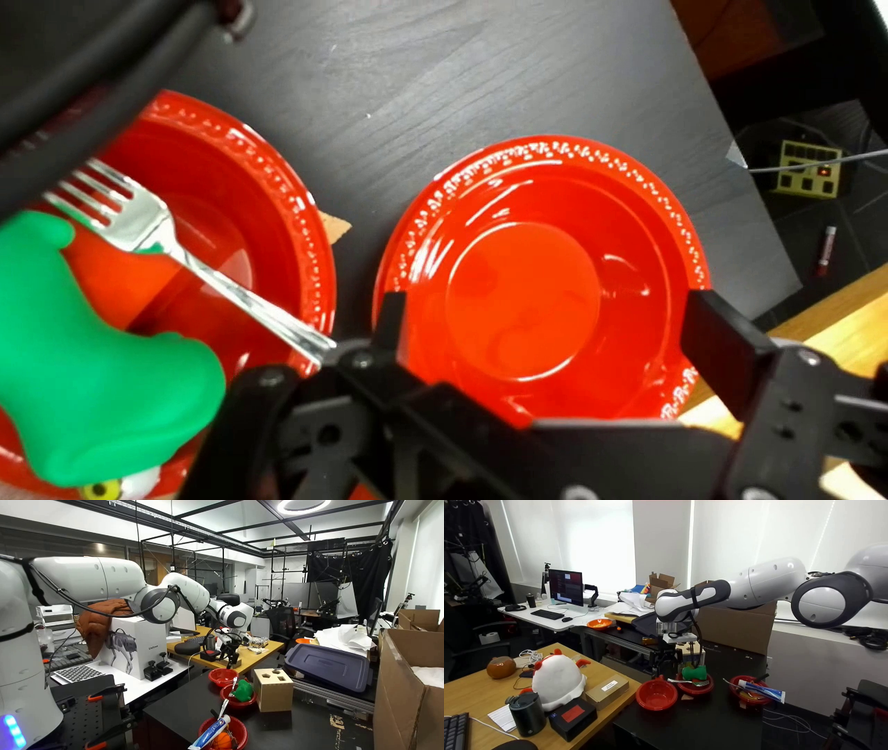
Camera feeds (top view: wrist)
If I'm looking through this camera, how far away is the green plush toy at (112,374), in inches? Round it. approximately 7 in
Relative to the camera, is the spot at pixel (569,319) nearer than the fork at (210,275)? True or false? false
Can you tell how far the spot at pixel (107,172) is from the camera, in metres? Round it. approximately 0.20 m
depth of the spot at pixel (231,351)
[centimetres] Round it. approximately 25 cm
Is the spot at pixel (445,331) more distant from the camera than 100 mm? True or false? true
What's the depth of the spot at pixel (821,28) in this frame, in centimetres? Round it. approximately 54 cm
